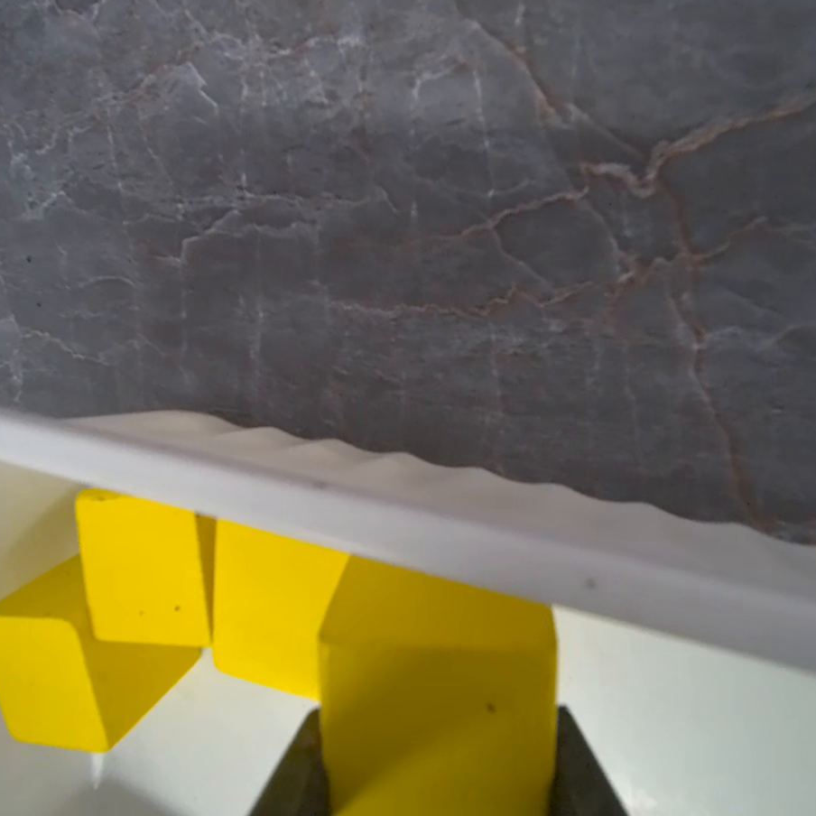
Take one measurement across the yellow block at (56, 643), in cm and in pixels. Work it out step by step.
True span ≈ 3.8 cm
Edges: (8, 595), (135, 722)
Span in pixels = √((135 - 8)² + (722 - 595)²) = 180 px
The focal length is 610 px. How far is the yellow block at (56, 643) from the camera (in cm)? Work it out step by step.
Distance = focal length · true span / span in pixels = 610 · 3.8 / 180 = 12.9 cm
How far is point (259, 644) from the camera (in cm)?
11.0
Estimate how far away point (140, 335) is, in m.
0.153
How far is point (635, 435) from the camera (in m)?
0.118
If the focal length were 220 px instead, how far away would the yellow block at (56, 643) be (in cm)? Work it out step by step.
Distance = focal length · true span / span in pixels = 220 · 3.8 / 180 = 4.6 cm
